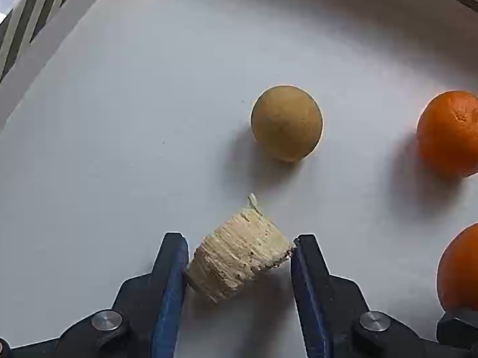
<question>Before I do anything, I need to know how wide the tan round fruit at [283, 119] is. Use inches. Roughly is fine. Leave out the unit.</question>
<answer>1</answer>
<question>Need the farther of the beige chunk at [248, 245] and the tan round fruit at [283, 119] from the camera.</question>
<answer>tan round fruit</answer>
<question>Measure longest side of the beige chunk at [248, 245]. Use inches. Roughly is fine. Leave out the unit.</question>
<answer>1</answer>
